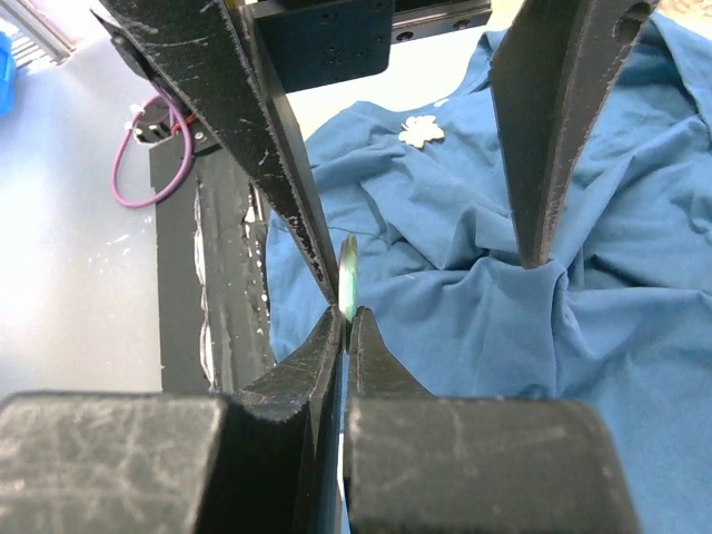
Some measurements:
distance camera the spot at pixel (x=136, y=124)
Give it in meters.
The camera is 0.577 m from the spot at pixel (x=136, y=124).
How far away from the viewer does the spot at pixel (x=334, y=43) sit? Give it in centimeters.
13.3 cm.
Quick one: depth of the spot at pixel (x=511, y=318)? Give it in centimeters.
Maybe 24.7 cm.
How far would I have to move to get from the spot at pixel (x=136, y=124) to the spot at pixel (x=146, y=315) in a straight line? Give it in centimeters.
Estimated: 28.5 cm.
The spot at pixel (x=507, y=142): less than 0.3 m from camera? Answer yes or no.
Yes.
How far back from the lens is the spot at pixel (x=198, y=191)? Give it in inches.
I'd say 19.5 in.
